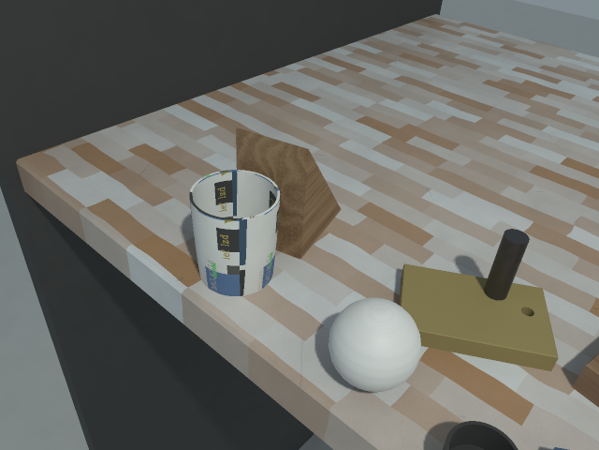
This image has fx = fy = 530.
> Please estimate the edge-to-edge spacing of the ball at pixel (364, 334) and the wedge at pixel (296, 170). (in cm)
6.8
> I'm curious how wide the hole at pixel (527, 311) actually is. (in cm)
0.7
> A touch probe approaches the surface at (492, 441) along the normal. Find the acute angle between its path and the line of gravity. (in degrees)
87
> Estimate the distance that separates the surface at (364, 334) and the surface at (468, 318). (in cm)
7.8
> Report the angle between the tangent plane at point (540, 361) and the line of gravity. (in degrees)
0
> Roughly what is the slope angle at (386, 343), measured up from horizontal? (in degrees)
39
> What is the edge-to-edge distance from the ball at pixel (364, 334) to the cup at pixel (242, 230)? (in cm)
5.6
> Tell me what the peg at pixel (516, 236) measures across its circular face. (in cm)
1.3
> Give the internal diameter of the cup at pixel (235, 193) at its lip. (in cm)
4.5
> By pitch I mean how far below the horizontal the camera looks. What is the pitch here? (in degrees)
37
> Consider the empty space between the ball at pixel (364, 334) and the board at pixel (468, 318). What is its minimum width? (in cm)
0.7
